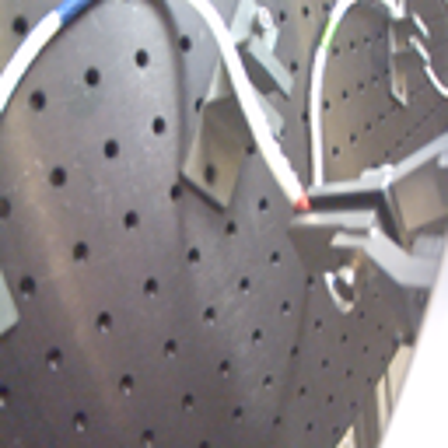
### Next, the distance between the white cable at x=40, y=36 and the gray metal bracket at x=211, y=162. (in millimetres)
Approx. 90 mm.

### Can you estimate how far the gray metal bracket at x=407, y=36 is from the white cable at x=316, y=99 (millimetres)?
Approx. 149 mm.

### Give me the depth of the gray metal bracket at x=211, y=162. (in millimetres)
Approx. 176 mm.

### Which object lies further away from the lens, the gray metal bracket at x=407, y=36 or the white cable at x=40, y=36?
The gray metal bracket.

